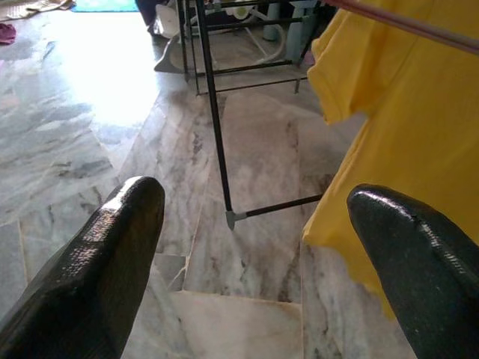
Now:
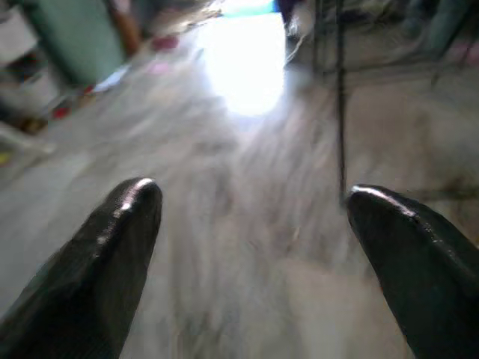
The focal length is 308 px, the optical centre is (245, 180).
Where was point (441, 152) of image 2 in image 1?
[310, 156]
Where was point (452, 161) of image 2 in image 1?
[319, 164]
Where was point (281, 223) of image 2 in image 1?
[169, 251]
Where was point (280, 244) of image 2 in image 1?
[170, 275]
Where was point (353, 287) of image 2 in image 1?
[249, 306]
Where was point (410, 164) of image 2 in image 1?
[286, 170]
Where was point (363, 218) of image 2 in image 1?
on the gripper
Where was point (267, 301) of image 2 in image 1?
[163, 345]
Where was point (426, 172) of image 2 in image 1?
[300, 177]
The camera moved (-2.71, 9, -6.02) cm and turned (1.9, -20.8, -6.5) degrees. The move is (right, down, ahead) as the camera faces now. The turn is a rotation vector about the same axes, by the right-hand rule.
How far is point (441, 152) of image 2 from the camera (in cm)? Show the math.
In image 1: (310, 156)
Lens distortion: small
Corrected for the turn = (310, 156) rotated by (-1.9, 20.8, 6.5) degrees = (445, 179)
Parallax in y = 179 - 152 = 27 px
Pixels from centre = 179 - 180 = -1 px
Depth = (focal length * move down - pixels from centre * move ahead) / parallax = (308 * 9 - (-1) * (-6.02)) / 27 = (2772 - 6.02) / 27 = 2765.98 / 27 = 102.4 cm
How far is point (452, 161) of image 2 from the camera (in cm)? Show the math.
In image 1: (319, 164)
Lens distortion: small
Corrected for the turn = (319, 164) rotated by (-1.9, 20.8, 6.5) degrees = (456, 190)
Parallax in y = 190 - 161 = 29 px
Pixels from centre = 190 - 180 = 10 px
Depth = (focal length * move down - pixels from centre * move ahead) / parallax = (308 * 9 - 10 * (-6.02)) / 29 = (2772 - (-60.2)) / 29 = 2832.2 / 29 = 97.7 cm
